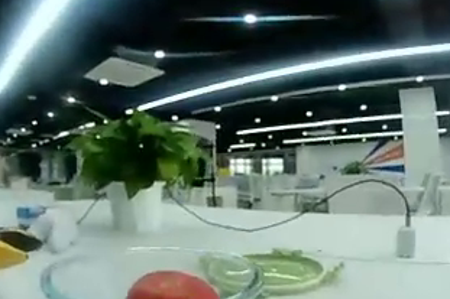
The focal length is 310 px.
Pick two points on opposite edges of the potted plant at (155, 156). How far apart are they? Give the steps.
Physical size: about 26.5 cm
Endpoints: (106, 190), (190, 133)
Size in pixels = sqrt((190 - 106)^2 + (190 - 133)^2) = 102 px
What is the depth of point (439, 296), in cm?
26.2
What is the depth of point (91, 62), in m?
4.004
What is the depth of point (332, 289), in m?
0.336
